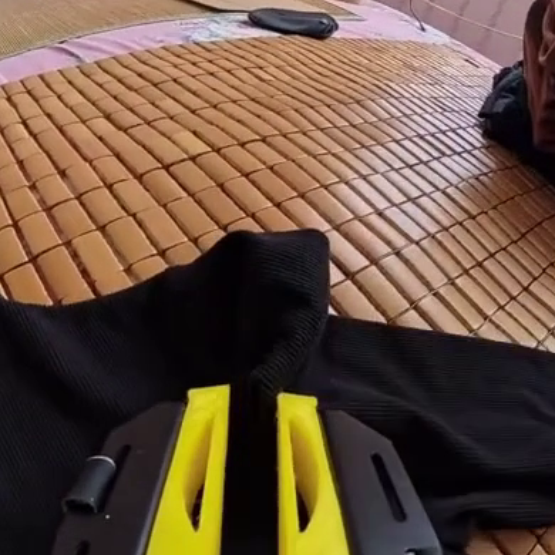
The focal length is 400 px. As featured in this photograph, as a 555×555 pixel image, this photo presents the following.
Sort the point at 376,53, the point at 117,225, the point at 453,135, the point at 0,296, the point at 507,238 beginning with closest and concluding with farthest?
the point at 0,296 < the point at 117,225 < the point at 507,238 < the point at 453,135 < the point at 376,53

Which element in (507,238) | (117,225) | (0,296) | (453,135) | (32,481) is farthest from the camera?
(453,135)

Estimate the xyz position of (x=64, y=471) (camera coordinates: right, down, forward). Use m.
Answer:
(-0.102, 0.087, 0.157)

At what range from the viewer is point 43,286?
0.777ft

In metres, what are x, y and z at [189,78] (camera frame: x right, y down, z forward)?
(-0.102, -0.251, 0.476)

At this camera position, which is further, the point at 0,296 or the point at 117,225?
the point at 117,225

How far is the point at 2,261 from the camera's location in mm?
245

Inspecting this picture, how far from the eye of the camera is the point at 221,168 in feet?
1.141

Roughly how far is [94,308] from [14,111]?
32.8 centimetres

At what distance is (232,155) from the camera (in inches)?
14.30

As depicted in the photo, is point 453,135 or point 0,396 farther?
point 453,135

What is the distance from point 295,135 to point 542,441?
34.9 centimetres

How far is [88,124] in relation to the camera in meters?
0.378

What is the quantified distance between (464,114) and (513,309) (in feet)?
1.370

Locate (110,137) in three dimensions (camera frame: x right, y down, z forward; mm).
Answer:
(-154, -140, 362)

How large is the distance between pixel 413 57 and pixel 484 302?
0.680m

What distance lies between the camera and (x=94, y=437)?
17.2 cm

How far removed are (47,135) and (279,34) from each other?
0.497m

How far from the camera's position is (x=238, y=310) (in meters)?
0.216

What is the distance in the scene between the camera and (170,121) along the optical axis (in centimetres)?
39.5

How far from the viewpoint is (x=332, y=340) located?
9.29 inches

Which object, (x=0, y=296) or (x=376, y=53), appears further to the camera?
(x=376, y=53)

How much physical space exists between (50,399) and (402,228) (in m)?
0.292
